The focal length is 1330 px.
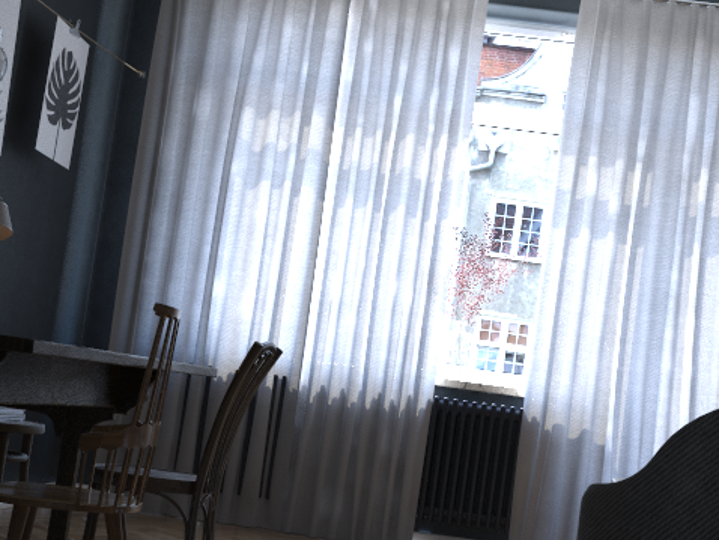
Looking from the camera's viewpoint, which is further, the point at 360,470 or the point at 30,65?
the point at 360,470

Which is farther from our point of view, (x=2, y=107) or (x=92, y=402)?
(x=2, y=107)

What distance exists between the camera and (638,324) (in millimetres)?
6232

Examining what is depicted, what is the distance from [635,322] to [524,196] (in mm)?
960

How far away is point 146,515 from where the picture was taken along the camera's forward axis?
20.9 feet

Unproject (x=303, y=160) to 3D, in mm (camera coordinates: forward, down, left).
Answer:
(6532, -528, 268)

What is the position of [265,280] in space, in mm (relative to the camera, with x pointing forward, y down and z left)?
(6519, 53, 451)

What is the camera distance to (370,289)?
6409 mm

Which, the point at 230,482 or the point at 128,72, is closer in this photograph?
the point at 230,482

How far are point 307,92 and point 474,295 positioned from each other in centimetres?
131

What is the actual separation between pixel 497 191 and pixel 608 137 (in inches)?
28.1

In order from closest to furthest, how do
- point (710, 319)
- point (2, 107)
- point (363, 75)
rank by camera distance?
point (2, 107) < point (710, 319) < point (363, 75)

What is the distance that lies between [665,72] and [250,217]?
6.94 feet

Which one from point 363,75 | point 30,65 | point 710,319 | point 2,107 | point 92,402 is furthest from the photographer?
point 363,75

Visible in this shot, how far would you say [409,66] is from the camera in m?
6.49

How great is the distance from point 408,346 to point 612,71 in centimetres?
164

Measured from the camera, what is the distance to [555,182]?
639 cm

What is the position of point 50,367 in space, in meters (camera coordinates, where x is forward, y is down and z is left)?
(3.57, 0.26, 0.81)

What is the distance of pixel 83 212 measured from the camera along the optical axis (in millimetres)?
6596

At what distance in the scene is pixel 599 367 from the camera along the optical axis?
20.4 ft

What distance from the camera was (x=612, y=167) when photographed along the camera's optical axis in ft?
20.7

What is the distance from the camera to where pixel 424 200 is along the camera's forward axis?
6.41m

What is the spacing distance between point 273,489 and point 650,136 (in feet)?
8.10
